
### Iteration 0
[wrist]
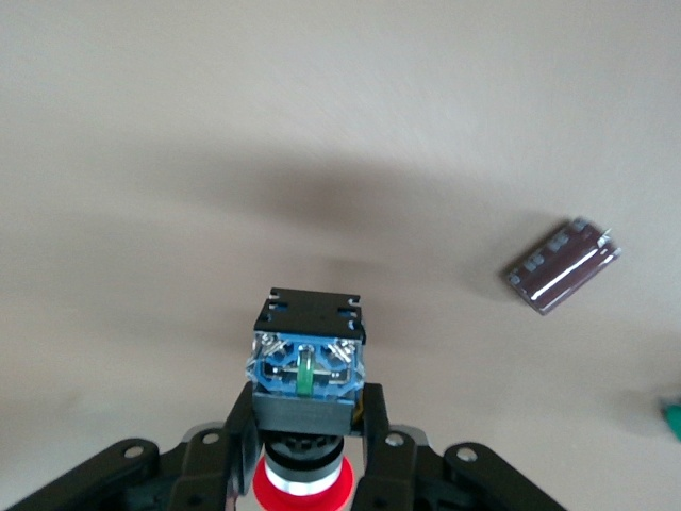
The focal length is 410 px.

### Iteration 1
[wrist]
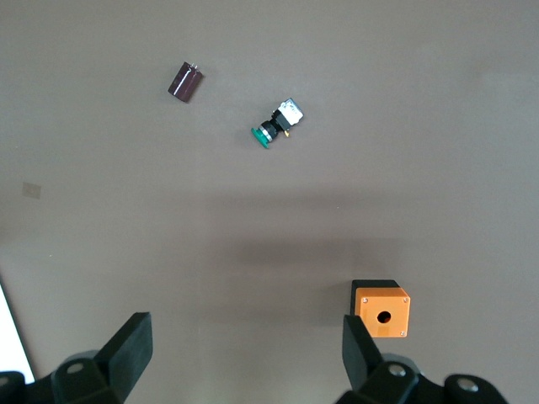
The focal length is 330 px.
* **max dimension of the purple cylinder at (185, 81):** 5 cm
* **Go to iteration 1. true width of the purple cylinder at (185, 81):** 3 cm
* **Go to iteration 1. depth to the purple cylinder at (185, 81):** 48 cm
